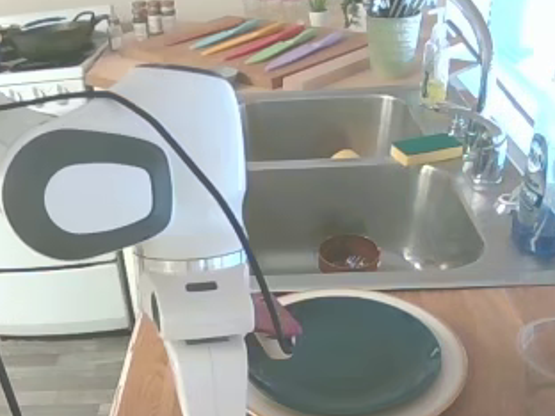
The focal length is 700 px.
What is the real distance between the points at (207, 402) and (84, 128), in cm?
19.4
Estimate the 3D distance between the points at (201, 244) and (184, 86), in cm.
10.7
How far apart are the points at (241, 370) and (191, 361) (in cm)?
3.3
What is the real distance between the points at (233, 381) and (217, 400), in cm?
1.7
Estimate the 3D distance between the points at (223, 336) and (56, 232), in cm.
12.7
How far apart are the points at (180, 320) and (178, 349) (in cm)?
2.0
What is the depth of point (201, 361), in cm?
45.5
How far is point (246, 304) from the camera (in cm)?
46.2
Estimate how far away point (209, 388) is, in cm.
45.5
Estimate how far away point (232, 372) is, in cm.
45.6
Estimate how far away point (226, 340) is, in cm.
46.4
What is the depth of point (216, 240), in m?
0.488
